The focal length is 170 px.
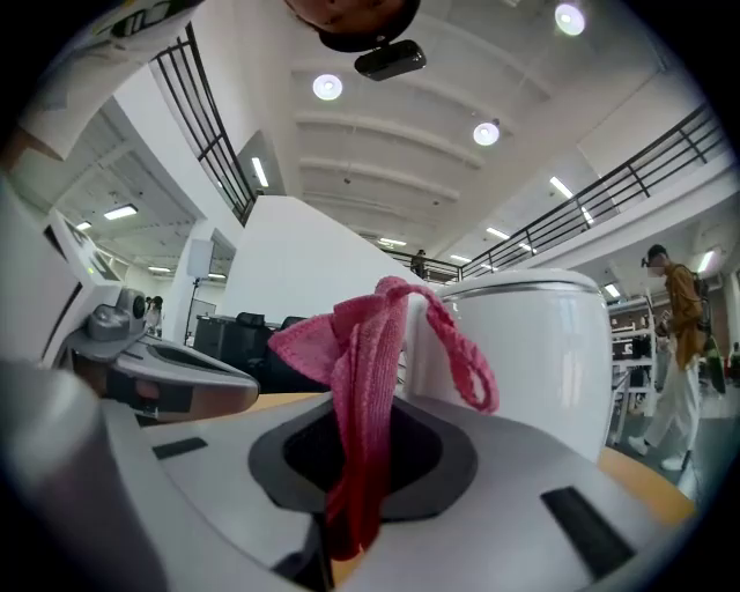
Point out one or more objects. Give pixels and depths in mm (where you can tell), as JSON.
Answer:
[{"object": "pink cloth", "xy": [364, 394], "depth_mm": 80}, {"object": "kettle", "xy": [544, 342]}]

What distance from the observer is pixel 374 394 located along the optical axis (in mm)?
80
